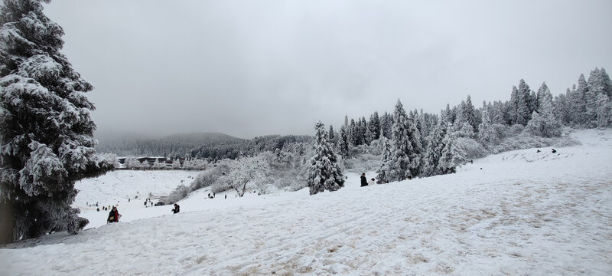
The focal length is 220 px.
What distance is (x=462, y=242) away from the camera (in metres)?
5.55

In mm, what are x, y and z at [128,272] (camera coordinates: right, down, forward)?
(-4209, 3177, 5316)

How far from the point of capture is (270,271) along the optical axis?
4.93 m

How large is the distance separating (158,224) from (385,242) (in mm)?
8777

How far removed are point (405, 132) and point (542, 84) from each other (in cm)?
5933

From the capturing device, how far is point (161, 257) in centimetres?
599

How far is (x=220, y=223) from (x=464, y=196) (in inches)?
428

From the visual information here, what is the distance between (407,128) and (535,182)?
2050 centimetres

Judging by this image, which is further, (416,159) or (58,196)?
(416,159)

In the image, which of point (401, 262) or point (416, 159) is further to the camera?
point (416, 159)

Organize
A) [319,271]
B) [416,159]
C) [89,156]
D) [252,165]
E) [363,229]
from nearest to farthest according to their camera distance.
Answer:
[319,271], [363,229], [89,156], [416,159], [252,165]

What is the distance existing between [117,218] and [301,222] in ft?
41.6

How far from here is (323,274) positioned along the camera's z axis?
4.60m

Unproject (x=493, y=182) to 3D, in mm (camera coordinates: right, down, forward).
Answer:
(11788, 2761, 14102)

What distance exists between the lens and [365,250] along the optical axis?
18.3 ft

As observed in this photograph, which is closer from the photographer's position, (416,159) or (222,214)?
(222,214)

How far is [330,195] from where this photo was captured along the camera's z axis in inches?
548

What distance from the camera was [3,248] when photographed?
6730 millimetres

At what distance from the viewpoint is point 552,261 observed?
14.1 ft

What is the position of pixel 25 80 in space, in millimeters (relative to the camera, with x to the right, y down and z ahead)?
(-9228, -1876, 7395)

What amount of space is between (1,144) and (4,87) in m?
1.82

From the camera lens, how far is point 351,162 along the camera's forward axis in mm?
66062

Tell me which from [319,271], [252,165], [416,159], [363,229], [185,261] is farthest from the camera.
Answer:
[252,165]
